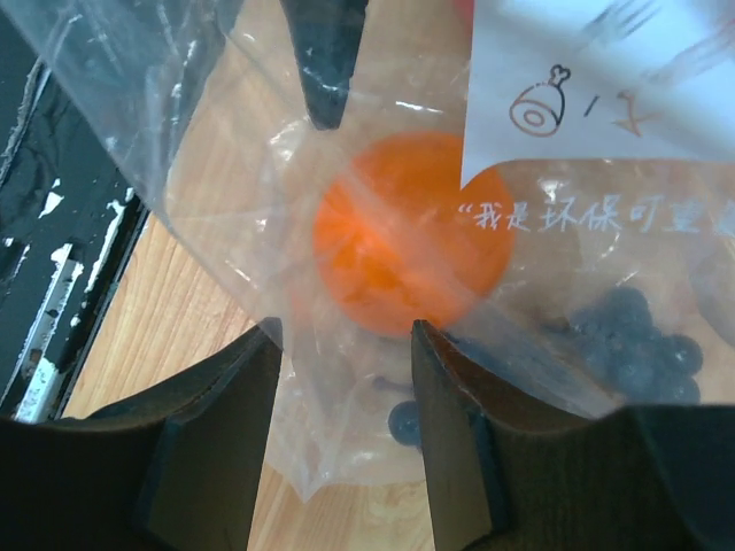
Tell me the distance between the surface at (412, 248) and the surface at (335, 256). Report lengths in mm.
34 mm.

Tell me the distance between the surface at (222, 354) and the surface at (138, 118). Report lengths in mm.
175 mm.

Tell me the distance between the surface at (427, 369) and the surface at (70, 340). Report lengths in mm.
201 mm.

The surface at (138, 118) farther than the surface at (335, 256) by? Report lengths in mm.
31 mm.

For this image, is the surface at (427, 369) less than 60 mm away from the camera? Yes or no?
No.

Estimate the camera's range to the surface at (412, 248). Report lengths in mm.
192 mm.

what depth is the surface at (222, 354) at
Report lengths in mm.
109 mm.

Estimate the distance from the camera to the surface at (148, 203). Report lengths in mm.
228 mm.

